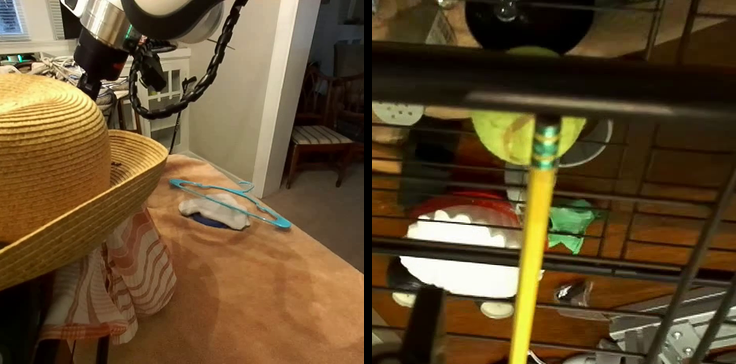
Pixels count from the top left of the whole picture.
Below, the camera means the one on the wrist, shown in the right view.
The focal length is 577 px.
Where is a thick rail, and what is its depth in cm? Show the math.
Pixel: (375, 70)
Edges: (482, 109), (487, 52)
Size in the image = √((487 − 482)² + (109 − 52)²) = 57 px
True size ≈ 1.3 cm
Distance from the camera = focal length × true size ÷ size in the image = 577 × 1.3 ÷ 57 = 13.2 cm
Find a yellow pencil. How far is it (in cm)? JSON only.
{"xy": [533, 235], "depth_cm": 18.1}
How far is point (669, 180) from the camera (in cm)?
55.9
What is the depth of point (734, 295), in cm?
19.7
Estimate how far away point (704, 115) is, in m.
0.14
